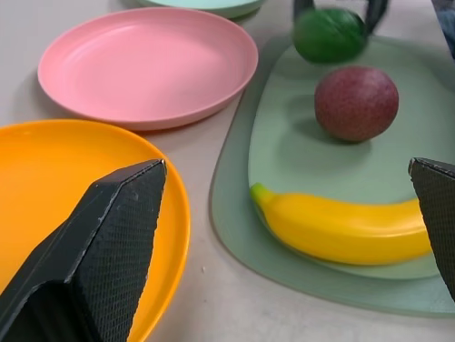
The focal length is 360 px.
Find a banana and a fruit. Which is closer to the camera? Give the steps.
Banana: at (360, 234), depth ≈ 19.2 cm
Fruit: at (356, 97), depth ≈ 25.1 cm
Depths: 19.2 < 25.1
Closer: banana
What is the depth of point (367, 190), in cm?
24.7
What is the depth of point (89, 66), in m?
0.331
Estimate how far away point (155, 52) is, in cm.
35.9
